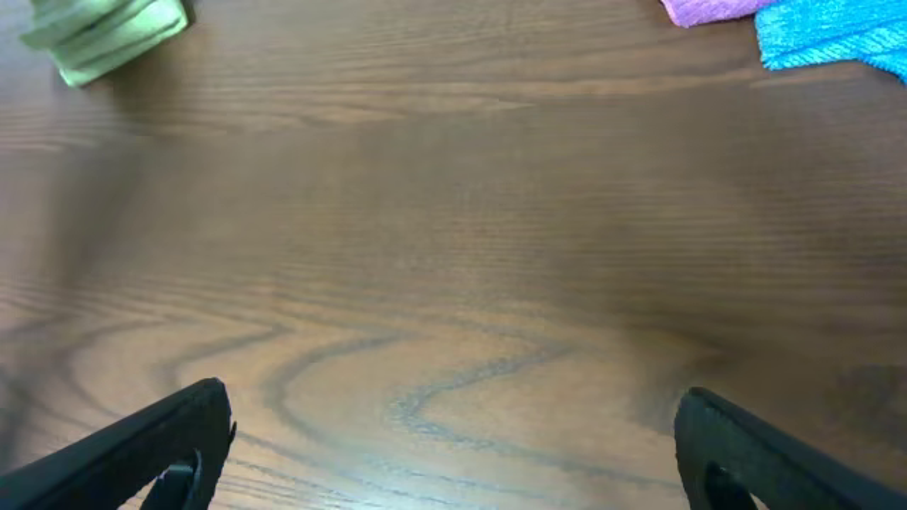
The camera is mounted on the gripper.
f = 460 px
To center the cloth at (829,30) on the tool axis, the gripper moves 0.229m right and 0.079m up.
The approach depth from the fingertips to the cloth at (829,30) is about 0.237m.
